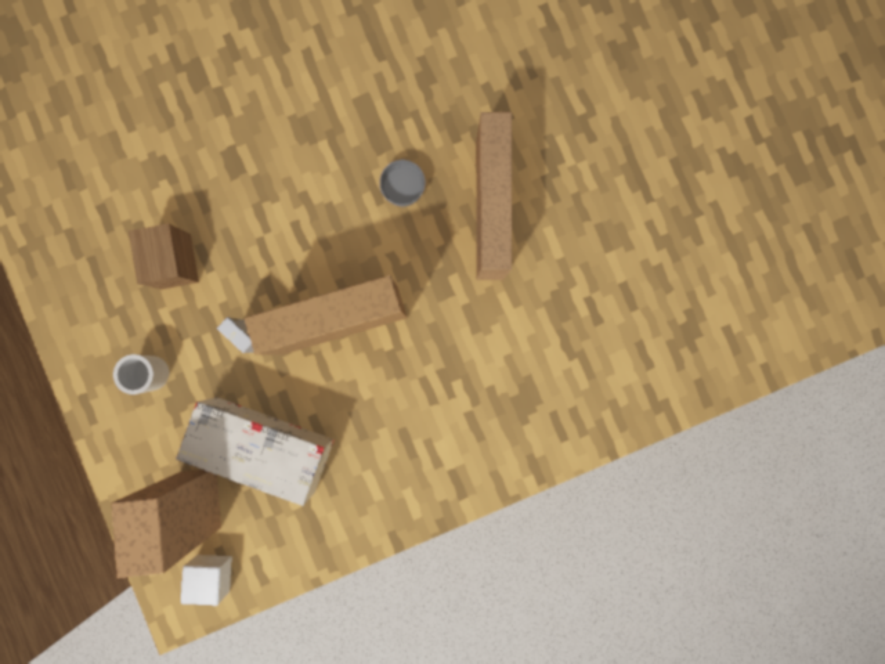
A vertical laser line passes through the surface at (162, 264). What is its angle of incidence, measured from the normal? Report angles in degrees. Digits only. 0
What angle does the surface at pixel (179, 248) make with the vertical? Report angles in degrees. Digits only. 1
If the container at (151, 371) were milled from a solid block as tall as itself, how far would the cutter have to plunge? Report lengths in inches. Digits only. 1.2
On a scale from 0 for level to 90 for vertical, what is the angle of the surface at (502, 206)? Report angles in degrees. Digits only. 0
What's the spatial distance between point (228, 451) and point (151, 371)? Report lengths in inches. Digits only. 4.0
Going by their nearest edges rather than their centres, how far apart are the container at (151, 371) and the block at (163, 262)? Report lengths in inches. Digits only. 2.4
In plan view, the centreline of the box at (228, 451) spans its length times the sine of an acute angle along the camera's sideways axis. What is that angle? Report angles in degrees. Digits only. 72
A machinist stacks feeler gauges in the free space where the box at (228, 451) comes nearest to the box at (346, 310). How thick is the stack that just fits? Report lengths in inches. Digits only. 2.3
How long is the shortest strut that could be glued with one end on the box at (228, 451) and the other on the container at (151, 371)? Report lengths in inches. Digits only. 1.9
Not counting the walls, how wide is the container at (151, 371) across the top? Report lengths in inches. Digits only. 1.1
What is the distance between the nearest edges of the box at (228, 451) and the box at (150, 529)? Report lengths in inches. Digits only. 0.4
